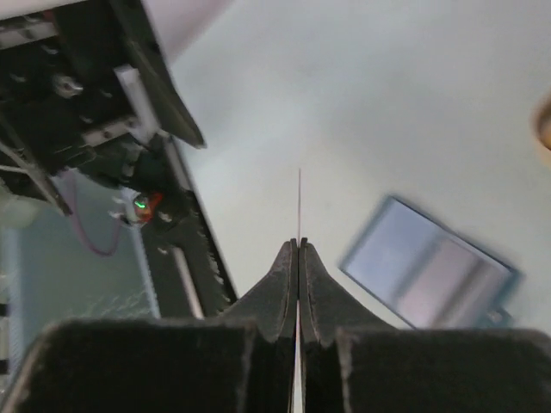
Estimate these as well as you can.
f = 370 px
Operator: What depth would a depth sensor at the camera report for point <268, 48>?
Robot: 0.627 metres
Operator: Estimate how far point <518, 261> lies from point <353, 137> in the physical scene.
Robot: 0.240 metres
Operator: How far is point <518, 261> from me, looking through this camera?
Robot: 0.332 metres
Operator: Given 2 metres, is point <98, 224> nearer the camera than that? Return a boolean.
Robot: true
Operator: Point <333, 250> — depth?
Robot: 0.442 metres
